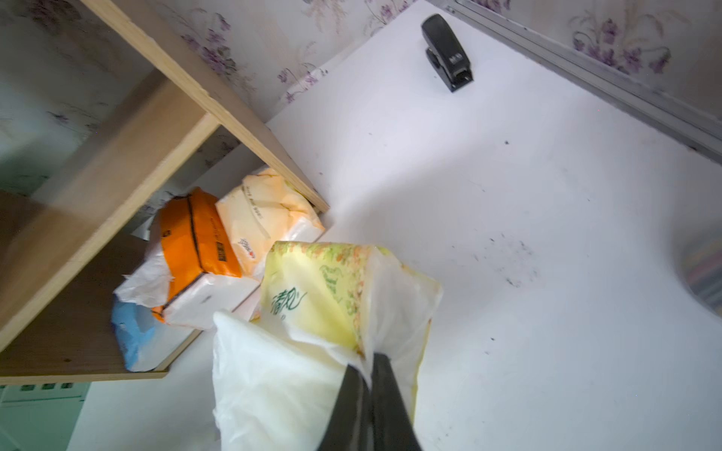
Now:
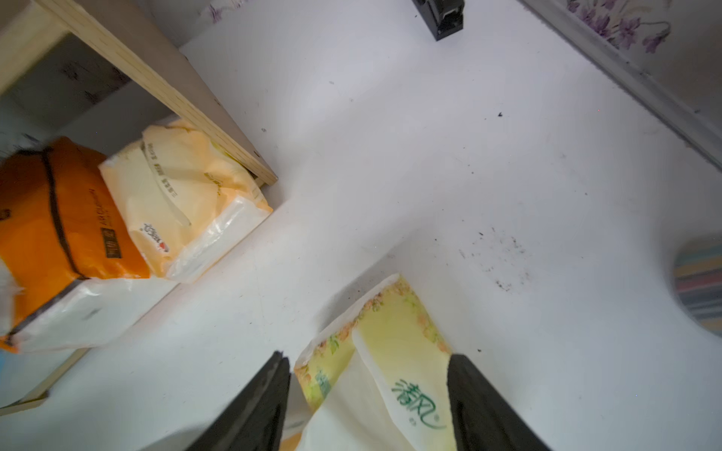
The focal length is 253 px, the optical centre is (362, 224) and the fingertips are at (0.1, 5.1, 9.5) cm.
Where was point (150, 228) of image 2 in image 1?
[244, 241]
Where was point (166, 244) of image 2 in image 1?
[253, 253]
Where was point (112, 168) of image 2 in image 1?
[224, 204]
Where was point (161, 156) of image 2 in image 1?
[253, 193]
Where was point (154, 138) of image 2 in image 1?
[250, 182]
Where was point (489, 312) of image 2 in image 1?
[501, 305]
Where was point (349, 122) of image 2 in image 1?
[383, 161]
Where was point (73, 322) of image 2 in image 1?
[196, 303]
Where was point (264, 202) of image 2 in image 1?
[319, 223]
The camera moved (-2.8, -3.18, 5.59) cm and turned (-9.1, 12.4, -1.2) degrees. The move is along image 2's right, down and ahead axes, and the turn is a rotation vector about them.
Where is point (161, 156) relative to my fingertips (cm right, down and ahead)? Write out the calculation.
Match in image 1: (253, 193)
Lens distortion: small
Without the rotation = (253, 193) rotated by (9.1, -12.4, 1.2) degrees = (176, 140)
Shift in y = 140 − 156 = -16 px
Pixels from centre = 140 − 224 = -84 px
Depth = (focal length × move down − pixels from centre × move ahead) ÷ shift = (253 × (-3.18) − (-84) × 5.59) ÷ (-16) = (-804.54 − (-469.56)) ÷ (-16) = -334.98 ÷ (-16) = 20.9 cm
Right of the camera ≈ -16.7 cm
Down from the camera ≈ -5.2 cm
Offset = (right, down, depth) − fingertips = (-16.7, -5.2, 20.9) − (0.1, 5.1, 9.5) = (-16.8, -10.3, 11.4) cm
Between the fingers? no
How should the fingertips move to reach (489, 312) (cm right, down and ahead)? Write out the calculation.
Match in image 1: (501, 305)
Lens distortion: small
Without the rotation = (501, 305) rotated by (9.1, -12.4, 1.2) degrees = (432, 260)
Shift in x = 432 − 489 = -57 px
Pixels from centre = 432 − 362 = 70 px
Depth = (focal length × move right − pixels from centre × move ahead) ÷ shift = (253 × (-2.8) − 70 × 5.59) ÷ (-57) = (-708.4 − 391.3) ÷ (-57) = -1099.7 ÷ (-57) = 19.3 cm
Right of the camera ≈ 9.7 cm
Down from the camera ≈ 6.3 cm
Offset = (right, down, depth) − fingertips = (9.7, 6.3, 19.3) − (0.1, 5.1, 9.5) = (9.6, 1.2, 9.8) cm
Between the fingers? no
